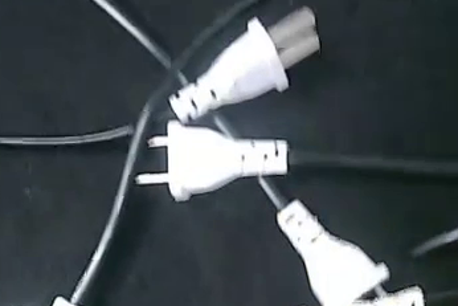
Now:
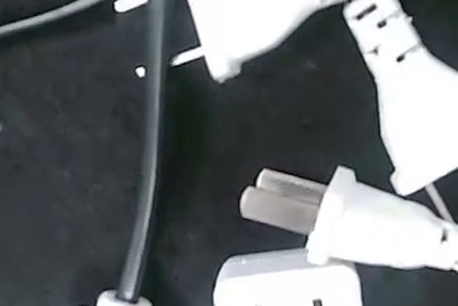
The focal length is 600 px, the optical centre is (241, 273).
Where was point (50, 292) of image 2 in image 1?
[25, 301]
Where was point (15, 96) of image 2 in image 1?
[41, 175]
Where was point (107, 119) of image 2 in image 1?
[93, 196]
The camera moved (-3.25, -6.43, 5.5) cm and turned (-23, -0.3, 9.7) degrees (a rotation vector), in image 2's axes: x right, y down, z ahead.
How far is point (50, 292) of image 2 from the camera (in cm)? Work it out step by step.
Same point in image 1: (25, 301)
Lens distortion: small
Corrected for the turn = (25, 301) rotated by (23, 0.3, -9.7) degrees = (4, 91)
Disparity in y = 91 - 292 = -201 px
Pixels from centre = 91 - 273 = -182 px
Depth = (focal length * move down - pixels from centre * move ahead) / disparity = (600 * (-6.43) - (-182) * 5.5) / (-201) = (-3858 - (-1001)) / (-201) = -2857 / (-201) = 14.2 cm
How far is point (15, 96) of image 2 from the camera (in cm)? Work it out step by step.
Same point in image 1: (41, 175)
Lens distortion: small
Corrected for the turn = (41, 175) rotated by (23, 0.3, -9.7) degrees = (-24, -60)
Disparity in y = -60 - 96 = -156 px
Pixels from centre = -60 - 273 = -333 px
Depth = (focal length * move down - pixels from centre * move ahead) / disparity = (600 * (-6.43) - (-333) * 5.5) / (-156) = (-3858 - (-1831.5)) / (-156) = -2026.5 / (-156) = 13.0 cm
